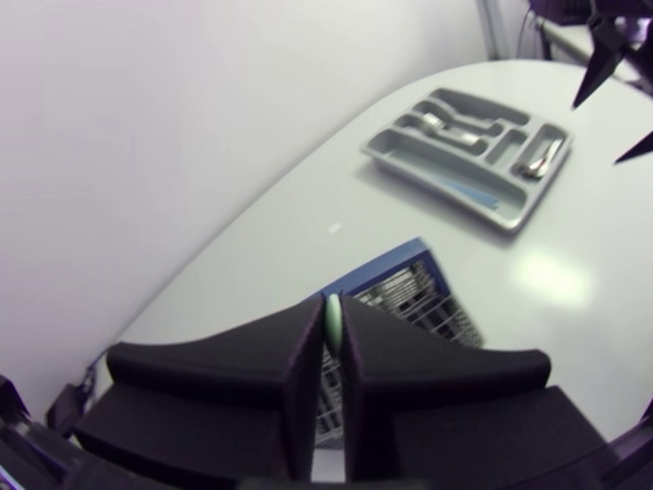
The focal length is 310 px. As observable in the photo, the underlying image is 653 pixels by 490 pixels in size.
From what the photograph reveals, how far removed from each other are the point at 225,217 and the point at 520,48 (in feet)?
4.73

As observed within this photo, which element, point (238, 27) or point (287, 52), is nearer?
point (238, 27)

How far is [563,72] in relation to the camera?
0.57 meters

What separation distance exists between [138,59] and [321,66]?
0.45 m

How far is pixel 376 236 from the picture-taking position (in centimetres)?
53.2

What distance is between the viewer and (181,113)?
0.57 meters

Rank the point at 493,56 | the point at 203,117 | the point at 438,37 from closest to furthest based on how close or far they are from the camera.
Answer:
the point at 203,117
the point at 493,56
the point at 438,37

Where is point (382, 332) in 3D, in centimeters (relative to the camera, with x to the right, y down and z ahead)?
(1.3, 2.0, 6.7)

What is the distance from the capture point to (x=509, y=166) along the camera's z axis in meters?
0.44

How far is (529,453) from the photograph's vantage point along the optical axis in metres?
0.03

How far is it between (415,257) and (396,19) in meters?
0.86

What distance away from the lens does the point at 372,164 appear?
2.145 feet

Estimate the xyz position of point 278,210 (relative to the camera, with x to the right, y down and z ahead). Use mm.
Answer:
(-111, -79, 700)

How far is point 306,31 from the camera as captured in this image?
0.62m

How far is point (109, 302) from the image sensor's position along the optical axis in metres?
0.65

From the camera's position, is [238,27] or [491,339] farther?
[238,27]

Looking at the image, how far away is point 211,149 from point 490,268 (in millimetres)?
614
